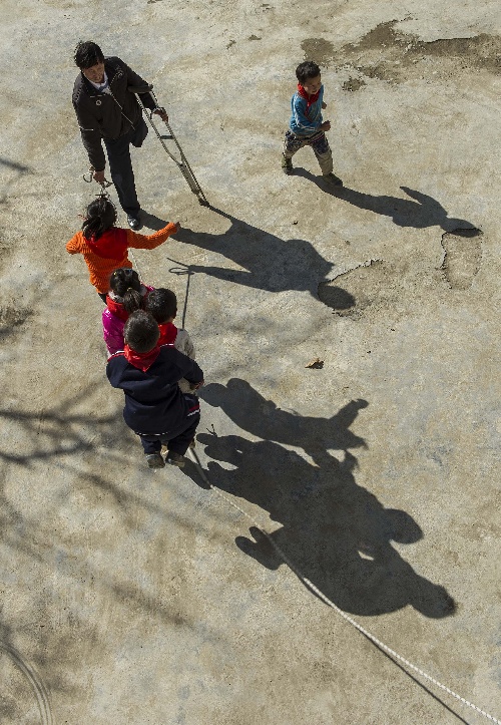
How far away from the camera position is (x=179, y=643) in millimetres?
3920

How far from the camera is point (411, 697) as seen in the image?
144 inches

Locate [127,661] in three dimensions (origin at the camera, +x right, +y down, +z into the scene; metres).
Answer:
(-0.76, 1.85, 3.90)

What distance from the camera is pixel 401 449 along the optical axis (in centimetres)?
446

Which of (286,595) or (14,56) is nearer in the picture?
(286,595)

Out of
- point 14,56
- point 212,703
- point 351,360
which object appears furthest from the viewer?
point 14,56

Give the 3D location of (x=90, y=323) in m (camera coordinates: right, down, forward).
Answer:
(-1.35, -0.33, 5.32)

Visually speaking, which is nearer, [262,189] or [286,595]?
[286,595]

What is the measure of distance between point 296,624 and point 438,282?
2930 millimetres

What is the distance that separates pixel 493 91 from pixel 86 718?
255 inches

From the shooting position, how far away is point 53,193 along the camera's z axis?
6.23 meters

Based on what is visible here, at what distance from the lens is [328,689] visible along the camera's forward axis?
3.73 m

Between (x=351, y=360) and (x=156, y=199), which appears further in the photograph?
(x=156, y=199)

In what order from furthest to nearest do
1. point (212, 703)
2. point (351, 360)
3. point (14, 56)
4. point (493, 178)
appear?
point (14, 56) → point (493, 178) → point (351, 360) → point (212, 703)

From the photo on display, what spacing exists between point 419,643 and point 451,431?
145 centimetres

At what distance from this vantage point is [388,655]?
3779mm

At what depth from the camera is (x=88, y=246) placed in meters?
4.38

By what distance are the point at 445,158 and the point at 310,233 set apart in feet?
5.06

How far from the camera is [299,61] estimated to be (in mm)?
6906

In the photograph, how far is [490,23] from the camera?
6.88 meters

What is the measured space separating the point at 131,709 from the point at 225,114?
548cm

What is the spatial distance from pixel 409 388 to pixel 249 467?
4.36 feet

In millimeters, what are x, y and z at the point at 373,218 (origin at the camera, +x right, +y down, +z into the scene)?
(1105, -1299, 5676)
